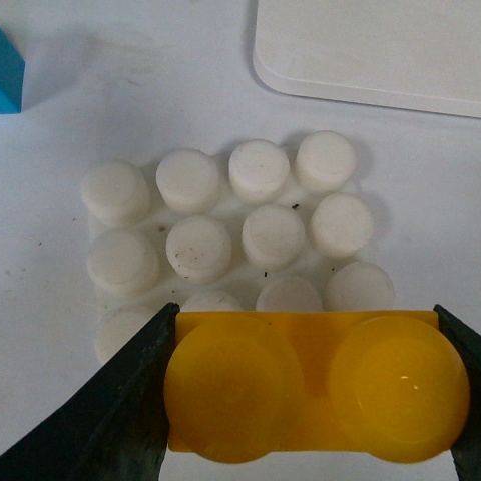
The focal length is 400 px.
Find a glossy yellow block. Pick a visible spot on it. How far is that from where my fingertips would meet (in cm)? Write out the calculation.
Where the fingertips would meet: pixel (303, 319), depth ≈ 10.2 cm
Glossy yellow block: pixel (234, 386), depth ≈ 6.9 cm
Ahead = object depth − fingertip depth = 6.9 − 10.2 = -3.3 cm
Right of the fingertips ≈ -1.5 cm
Down from the fingertips ≈ 0.6 cm
Straight-line distance = √(ahead² + right² + down²) = √((-3.3)² + (-1.5)² + 0.6²) = 3.7 cm
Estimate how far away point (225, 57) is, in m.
0.221
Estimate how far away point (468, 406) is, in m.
0.074
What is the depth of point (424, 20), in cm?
22.0
